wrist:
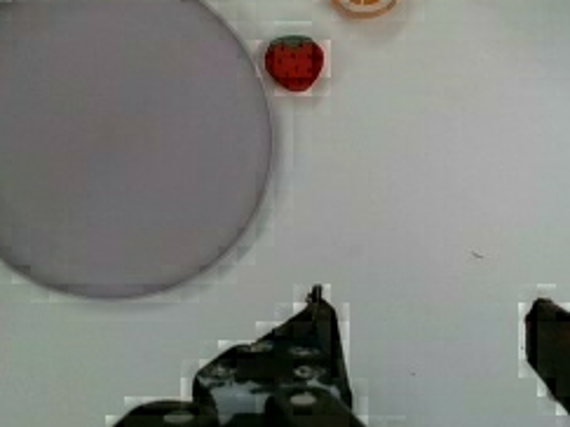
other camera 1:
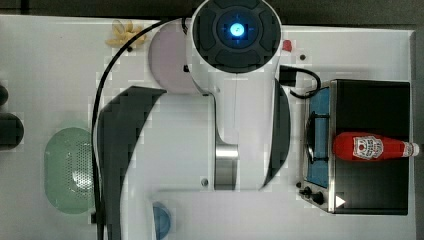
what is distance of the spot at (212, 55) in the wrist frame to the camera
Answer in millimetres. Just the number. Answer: 525
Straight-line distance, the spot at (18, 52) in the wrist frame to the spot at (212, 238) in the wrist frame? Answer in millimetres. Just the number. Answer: 193
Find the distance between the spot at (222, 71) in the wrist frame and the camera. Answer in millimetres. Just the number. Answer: 525
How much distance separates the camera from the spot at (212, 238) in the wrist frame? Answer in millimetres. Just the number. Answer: 525
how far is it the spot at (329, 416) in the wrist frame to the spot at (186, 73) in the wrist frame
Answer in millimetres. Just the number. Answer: 445
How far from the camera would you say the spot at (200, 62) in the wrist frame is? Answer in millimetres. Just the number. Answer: 525
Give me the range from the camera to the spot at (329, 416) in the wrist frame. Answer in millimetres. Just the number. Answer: 106
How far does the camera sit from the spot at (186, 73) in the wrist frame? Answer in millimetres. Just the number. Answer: 524
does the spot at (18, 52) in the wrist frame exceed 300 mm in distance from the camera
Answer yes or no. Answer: Yes
